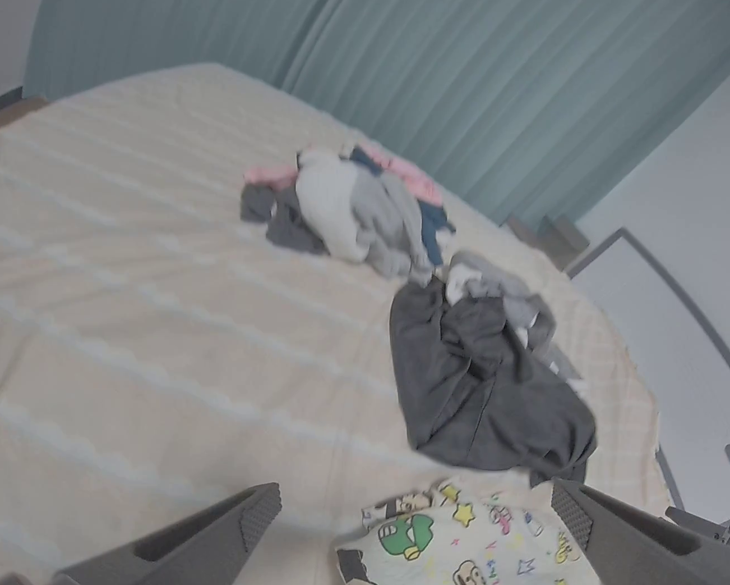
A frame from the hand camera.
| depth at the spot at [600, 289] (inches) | 47.0 |
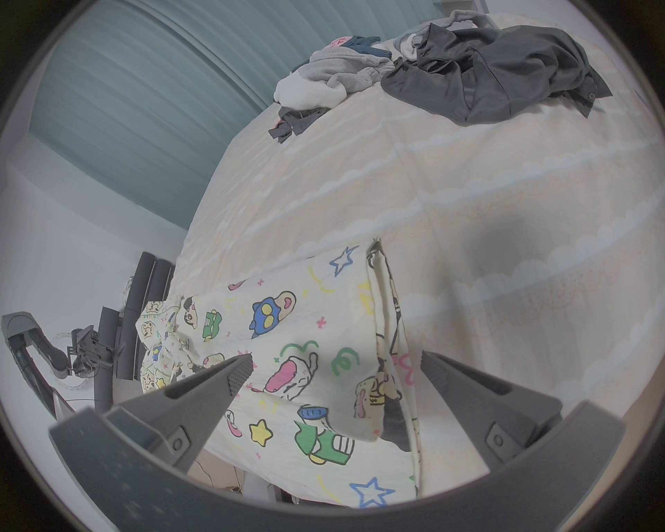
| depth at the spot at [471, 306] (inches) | 3.5 |
